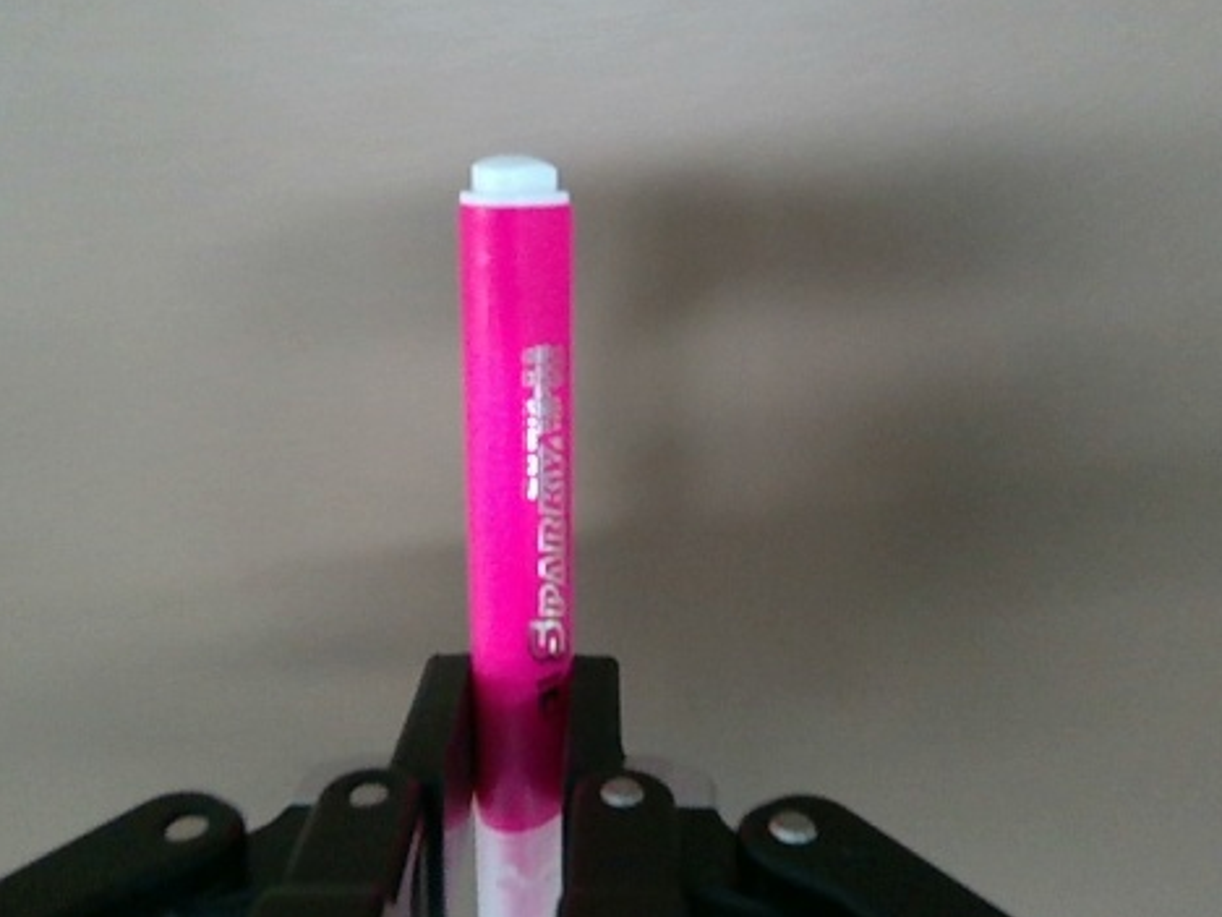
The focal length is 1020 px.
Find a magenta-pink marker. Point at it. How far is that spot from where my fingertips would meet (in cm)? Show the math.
Where the fingertips would meet: at (519, 718), depth ≈ 16.4 cm
Magenta-pink marker: at (515, 432), depth ≈ 13.4 cm
Ahead = object depth - fingertip depth = 13.4 - 16.4 = -3.0 cm
Right of the fingertips ≈ 0.1 cm
Down from the fingertips ≈ -4.9 cm
Distance = sqrt(ahead^2 + right^2 + down^2) = sqrt((-3.0)^2 + 0.1^2 + (-4.9)^2) = 5.7 cm
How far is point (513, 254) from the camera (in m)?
0.13
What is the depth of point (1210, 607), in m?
0.21
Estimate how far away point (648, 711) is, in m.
0.23
